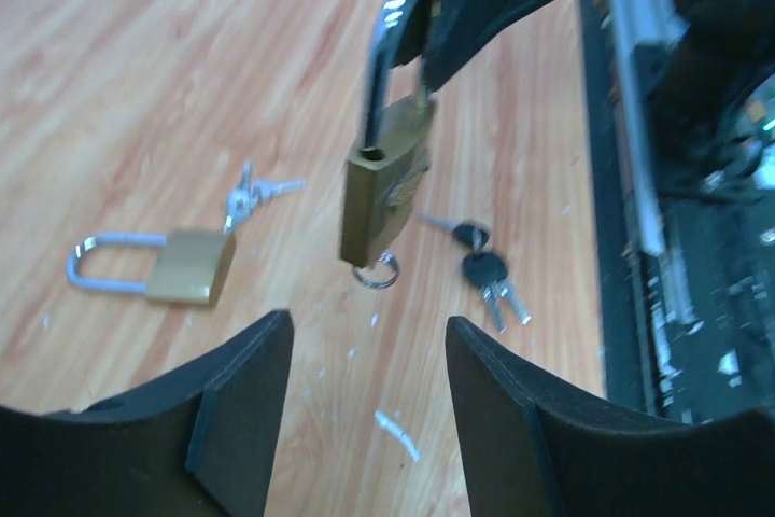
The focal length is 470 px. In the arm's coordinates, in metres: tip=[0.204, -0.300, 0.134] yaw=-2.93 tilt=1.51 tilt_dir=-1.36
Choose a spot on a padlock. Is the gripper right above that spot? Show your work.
Padlock: at (188, 275)
Spot straight below the gripper: (361, 321)
Error right in the picture ≈ -0.124 m
Error up in the picture ≈ 0.097 m
Picture right, in the arm's axes = (cos(yaw), sin(yaw)) = (cos(-2.93), sin(-2.93)) = (-0.978, -0.210)
Picture up, in the arm's axes = (-sin(yaw), cos(yaw)) = (0.210, -0.978)
Move = error right · picture right + error up · picture up = -0.124 · (-0.978, -0.210) + 0.097 · (0.210, -0.978) = (0.142, -0.069) m
Goal = tip + move = (0.204, -0.300) + (0.142, -0.069) = (0.346, -0.369) m
Length of the move = √(0.142² + (-0.069)²) = 0.158 m
Lined up (within 0.02 m)? 0.158 ≥ 0.02, so no
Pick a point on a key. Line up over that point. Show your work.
Key: at (470, 234)
Spot straight below the gripper: (361, 321)
Error right in the picture ≈ 0.062 m
Error up in the picture ≈ 0.134 m
Picture right, in the arm's axes = (cos(yaw), sin(yaw)) = (cos(-2.93), sin(-2.93)) = (-0.978, -0.210)
Picture up, in the arm's axes = (-sin(yaw), cos(yaw)) = (0.210, -0.978)
Move = error right · picture right + error up · picture up = 0.062 · (-0.978, -0.210) + 0.134 · (0.210, -0.978) = (-0.032, -0.144) m
Goal = tip + move = (0.204, -0.300) + (-0.032, -0.144) = (0.172, -0.444) m
Length of the move = √((-0.032)² + (-0.144)²) = 0.148 m
Lined up to begin with (within 0.02 m)? 0.148 ≥ 0.02, so no
